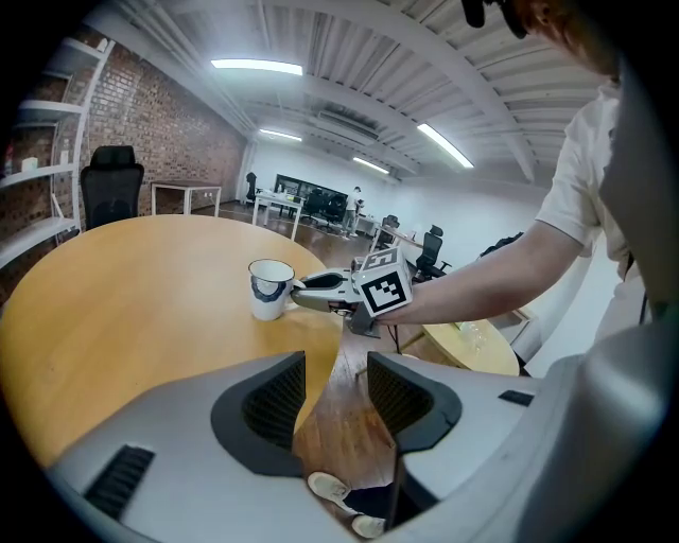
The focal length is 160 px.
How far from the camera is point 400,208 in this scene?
15.676 feet

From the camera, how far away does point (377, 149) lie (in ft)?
11.814

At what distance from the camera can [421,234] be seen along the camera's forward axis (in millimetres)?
3851

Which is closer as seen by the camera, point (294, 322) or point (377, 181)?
point (294, 322)

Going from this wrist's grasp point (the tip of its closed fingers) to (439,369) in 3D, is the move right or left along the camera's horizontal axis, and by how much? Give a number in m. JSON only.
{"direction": "right", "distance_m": 0.053}

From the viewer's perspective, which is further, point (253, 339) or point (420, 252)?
point (420, 252)

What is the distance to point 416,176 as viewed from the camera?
13.641 ft

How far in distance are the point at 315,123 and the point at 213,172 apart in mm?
2748

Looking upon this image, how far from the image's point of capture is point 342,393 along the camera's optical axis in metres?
0.804

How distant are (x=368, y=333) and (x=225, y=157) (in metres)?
5.407

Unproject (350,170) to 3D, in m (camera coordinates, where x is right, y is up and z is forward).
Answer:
(0.420, 3.357, 4.940)

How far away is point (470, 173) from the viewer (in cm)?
251.5

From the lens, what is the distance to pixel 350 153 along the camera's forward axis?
4485 mm

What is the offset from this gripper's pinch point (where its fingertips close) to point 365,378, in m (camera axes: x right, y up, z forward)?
(0.173, -0.678, 0.829)

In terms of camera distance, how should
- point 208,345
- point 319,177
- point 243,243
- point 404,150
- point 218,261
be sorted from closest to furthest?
point 208,345 < point 218,261 < point 243,243 < point 404,150 < point 319,177

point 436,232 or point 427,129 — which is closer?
point 427,129

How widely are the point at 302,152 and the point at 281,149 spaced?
71.8 centimetres

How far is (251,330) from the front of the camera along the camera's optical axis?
238 mm

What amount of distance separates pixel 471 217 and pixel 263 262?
376.3 centimetres

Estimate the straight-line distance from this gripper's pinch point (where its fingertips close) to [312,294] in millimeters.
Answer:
153

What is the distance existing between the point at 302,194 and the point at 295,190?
0.960 ft

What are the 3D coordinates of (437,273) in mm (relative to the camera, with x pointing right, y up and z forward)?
(1710, -76, 2502)

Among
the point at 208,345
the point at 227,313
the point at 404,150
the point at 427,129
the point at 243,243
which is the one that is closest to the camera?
the point at 208,345

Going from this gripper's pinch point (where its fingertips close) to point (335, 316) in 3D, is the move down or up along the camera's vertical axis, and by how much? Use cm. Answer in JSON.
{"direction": "down", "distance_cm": 5.1}

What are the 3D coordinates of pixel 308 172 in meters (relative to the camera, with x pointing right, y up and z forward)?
(-1.004, 3.228, 4.838)

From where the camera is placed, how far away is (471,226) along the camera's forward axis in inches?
101.41

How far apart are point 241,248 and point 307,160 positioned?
552.5 centimetres
